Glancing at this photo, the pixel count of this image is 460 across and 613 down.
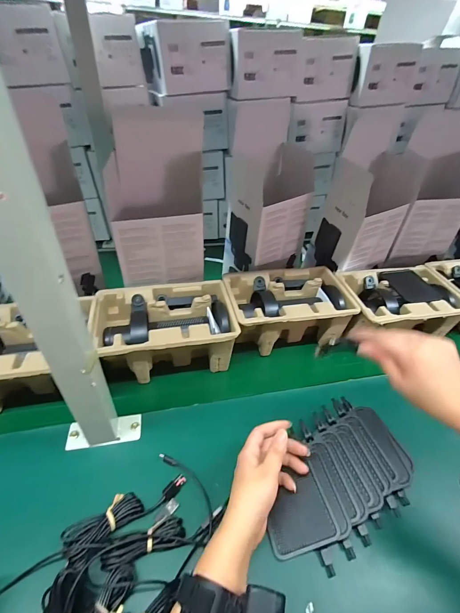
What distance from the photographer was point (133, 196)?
1.827 feet

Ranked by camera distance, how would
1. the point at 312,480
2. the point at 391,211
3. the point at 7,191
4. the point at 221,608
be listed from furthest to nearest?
the point at 391,211
the point at 312,480
the point at 221,608
the point at 7,191

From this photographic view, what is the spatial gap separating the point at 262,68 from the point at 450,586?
0.912 meters

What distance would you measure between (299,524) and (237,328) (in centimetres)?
26.6

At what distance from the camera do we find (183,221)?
0.509 m

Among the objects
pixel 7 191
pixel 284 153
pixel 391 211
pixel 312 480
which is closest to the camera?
pixel 7 191

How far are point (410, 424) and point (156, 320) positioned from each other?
0.442m

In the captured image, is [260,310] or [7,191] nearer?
[7,191]

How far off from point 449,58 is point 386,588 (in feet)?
3.589

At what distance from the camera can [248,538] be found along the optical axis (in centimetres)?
30.2

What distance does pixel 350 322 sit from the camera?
0.559 m

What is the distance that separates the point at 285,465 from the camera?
0.384 meters

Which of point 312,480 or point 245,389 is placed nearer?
point 312,480

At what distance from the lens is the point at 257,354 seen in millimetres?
595

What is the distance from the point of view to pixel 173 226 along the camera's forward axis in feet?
1.674

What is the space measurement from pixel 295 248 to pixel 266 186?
158mm

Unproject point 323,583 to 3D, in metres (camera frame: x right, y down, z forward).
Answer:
(0.103, 0.304, 0.330)

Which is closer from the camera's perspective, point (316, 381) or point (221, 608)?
point (221, 608)

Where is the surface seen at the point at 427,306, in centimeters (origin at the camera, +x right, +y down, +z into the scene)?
(36.3, 0.0, 55.1)

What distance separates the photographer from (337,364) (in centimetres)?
59.9

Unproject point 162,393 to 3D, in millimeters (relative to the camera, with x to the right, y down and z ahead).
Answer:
(-123, 158, 547)

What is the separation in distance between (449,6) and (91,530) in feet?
7.954

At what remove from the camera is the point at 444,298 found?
1.893ft
